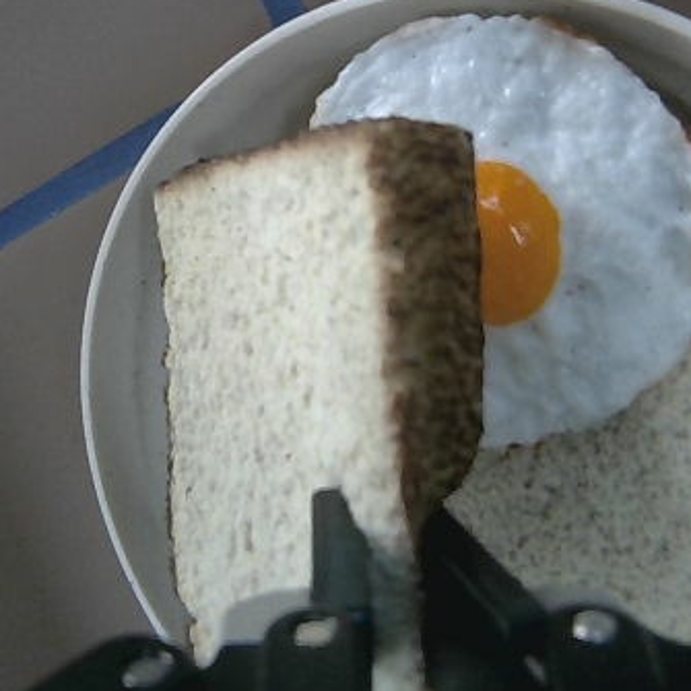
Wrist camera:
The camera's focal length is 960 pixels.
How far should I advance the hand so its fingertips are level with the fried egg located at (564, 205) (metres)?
Approx. 0.034 metres.

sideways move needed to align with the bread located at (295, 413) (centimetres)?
1.5 centimetres left.

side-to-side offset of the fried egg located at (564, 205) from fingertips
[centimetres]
3.6 centimetres right.

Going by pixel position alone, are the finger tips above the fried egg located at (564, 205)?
No.

